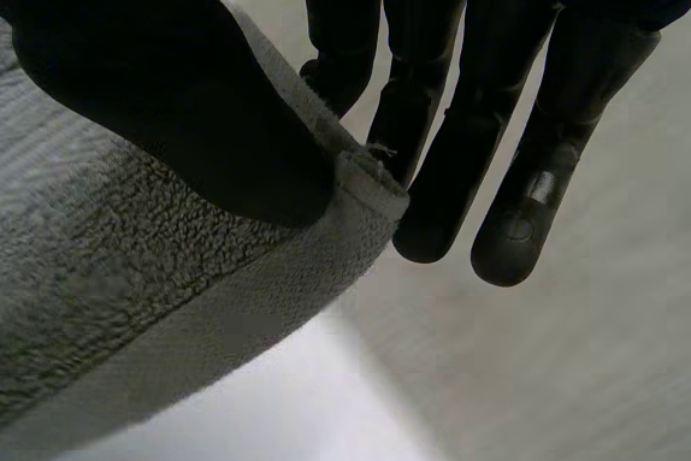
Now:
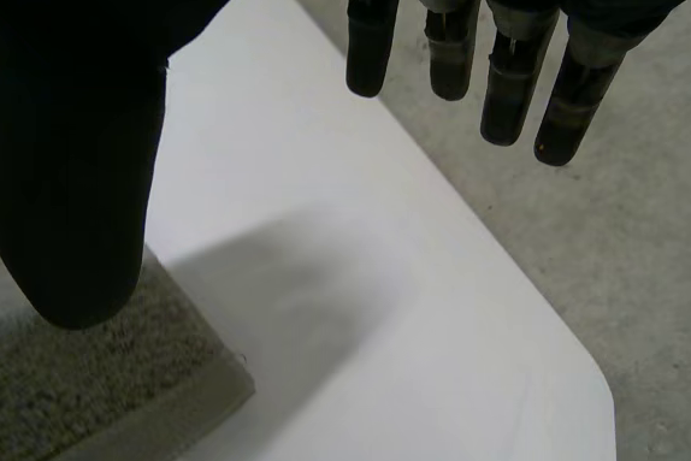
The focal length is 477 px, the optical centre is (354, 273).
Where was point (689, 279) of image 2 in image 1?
[549, 428]
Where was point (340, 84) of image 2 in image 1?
hidden
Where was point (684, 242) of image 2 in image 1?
[543, 395]
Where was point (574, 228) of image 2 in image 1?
[456, 375]
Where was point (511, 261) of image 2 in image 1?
[403, 402]
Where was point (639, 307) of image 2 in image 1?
[512, 450]
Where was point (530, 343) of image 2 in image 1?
out of view
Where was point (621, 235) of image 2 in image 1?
[493, 385]
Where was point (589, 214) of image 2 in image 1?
[467, 365]
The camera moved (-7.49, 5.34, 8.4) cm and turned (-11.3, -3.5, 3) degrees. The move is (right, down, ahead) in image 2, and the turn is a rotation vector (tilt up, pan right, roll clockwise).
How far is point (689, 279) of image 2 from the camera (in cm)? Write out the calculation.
Match in image 1: (549, 428)
Lens distortion: small
Corrected for the turn = (549, 428) rotated by (11.3, 3.5, -3) degrees = (580, 321)
Disparity in x = 580 − 689 = -109 px
Pixels from centre = 580 − 354 = 226 px
Depth = (focal length × move right − pixels from centre × move ahead) ÷ disparity = (477 × (-7.49) − 226 × 8.4) ÷ (-109) = (-3572.73 − 1898.4) ÷ (-109) = -5471.13 ÷ (-109) = 50.2 cm
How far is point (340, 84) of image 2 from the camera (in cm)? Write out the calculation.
Match in image 1: hidden, so can't triangulate
Depth by eye ≈ 50.6 cm
